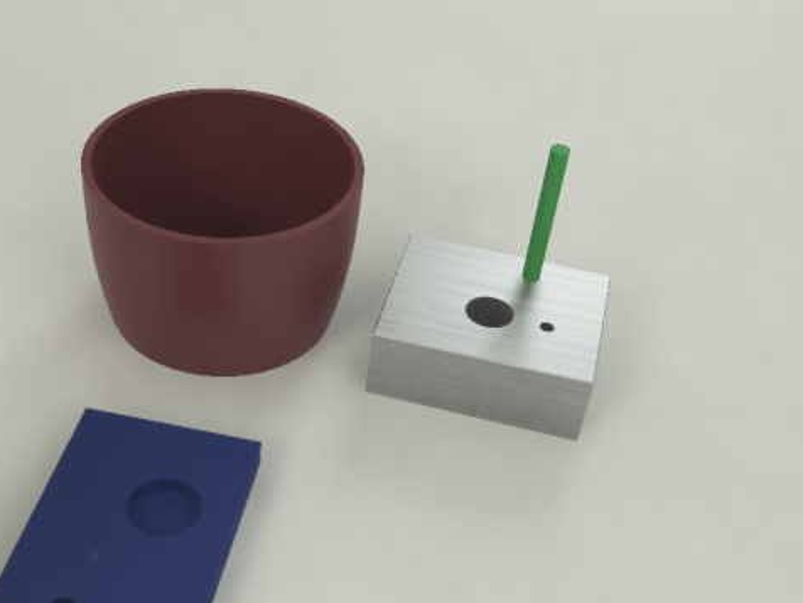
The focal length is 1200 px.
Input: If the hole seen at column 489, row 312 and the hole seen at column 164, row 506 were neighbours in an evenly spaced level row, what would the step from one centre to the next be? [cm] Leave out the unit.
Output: 12.5
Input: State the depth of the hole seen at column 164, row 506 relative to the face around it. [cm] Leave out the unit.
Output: 0.5
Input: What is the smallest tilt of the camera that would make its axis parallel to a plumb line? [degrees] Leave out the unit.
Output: 52
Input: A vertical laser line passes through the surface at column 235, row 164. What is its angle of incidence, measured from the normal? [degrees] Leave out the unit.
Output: 85
